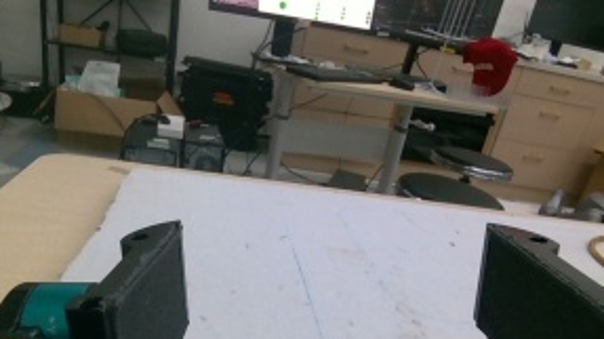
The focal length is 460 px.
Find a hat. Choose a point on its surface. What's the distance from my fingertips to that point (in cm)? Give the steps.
Where the fingertips would meet: pixel (327, 261), depth ~ 11.4 cm
Hat: pixel (491, 55), depth ~ 164.0 cm
Ahead = object depth - fingertip depth = 164.0 - 11.4 = 152.6 cm
Right of the fingertips ~ 72.1 cm
Down from the fingertips ~ -64.2 cm
Distance = sqrt(ahead**2 + right**2 + down**2) = sqrt(152.6**2 + 72.1**2 + (-64.2)**2) = 180.6 cm
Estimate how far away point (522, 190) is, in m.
3.04
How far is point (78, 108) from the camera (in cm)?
232.5
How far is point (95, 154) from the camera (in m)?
2.27
